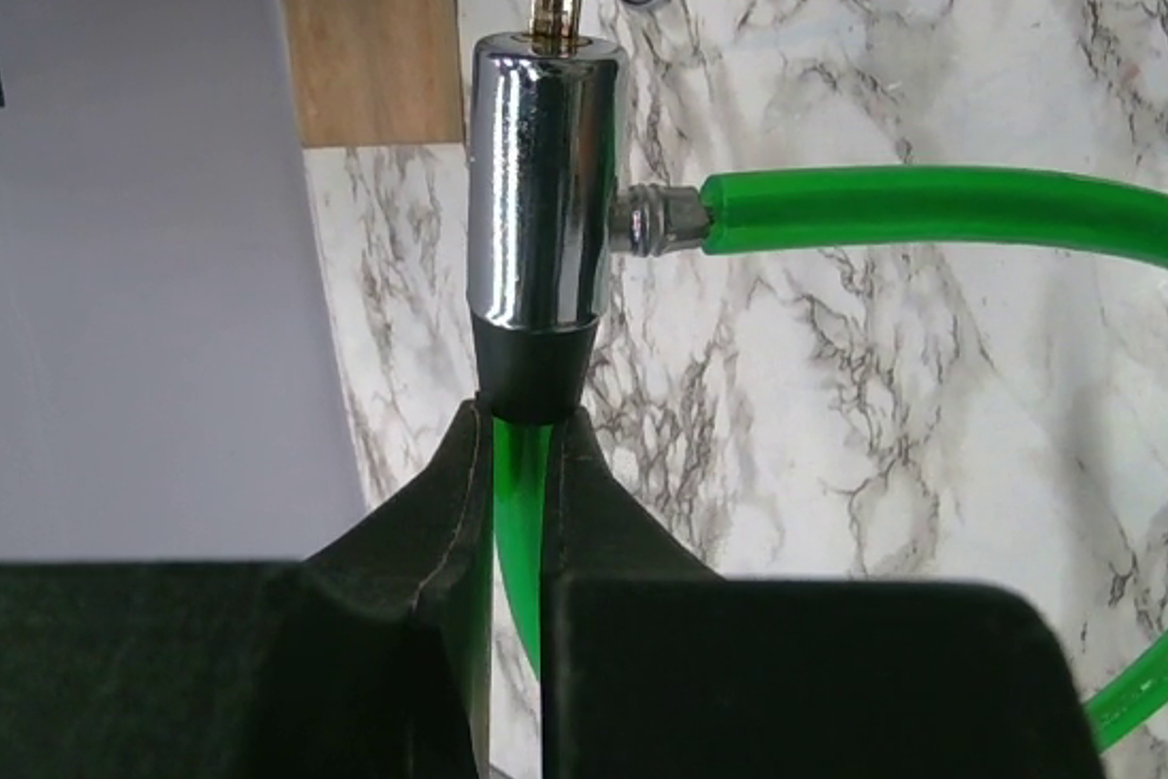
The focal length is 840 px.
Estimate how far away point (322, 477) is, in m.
0.762
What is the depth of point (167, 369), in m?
0.670
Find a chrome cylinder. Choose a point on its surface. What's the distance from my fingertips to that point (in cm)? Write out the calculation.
Where the fingertips would meet: pixel (531, 424), depth ≈ 14.9 cm
Chrome cylinder: pixel (545, 128), depth ≈ 10.9 cm
Ahead = object depth - fingertip depth = 10.9 - 14.9 = -4.0 cm
Right of the fingertips ≈ 0.4 cm
Down from the fingertips ≈ -4.4 cm
Total distance = sqrt(ahead^2 + right^2 + down^2) = sqrt((-4.0)^2 + 0.4^2 + (-4.4)^2) = 6.0 cm
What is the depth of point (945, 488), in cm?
35.8
